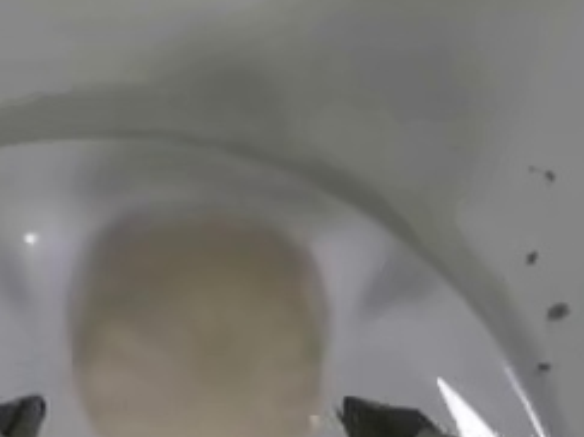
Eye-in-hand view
1. Guess how far the surface at (342, 210) is from the lens. Answer in centimetres.
27.3 cm
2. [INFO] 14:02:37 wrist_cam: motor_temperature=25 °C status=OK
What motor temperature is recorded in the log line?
25 °C
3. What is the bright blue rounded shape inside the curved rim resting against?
The rounded shape inside the curved rim is beige rather than bright blue.
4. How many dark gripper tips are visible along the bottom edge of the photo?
Two dark gripper tips are visible along the bottom edge.
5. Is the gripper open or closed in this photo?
It is open.
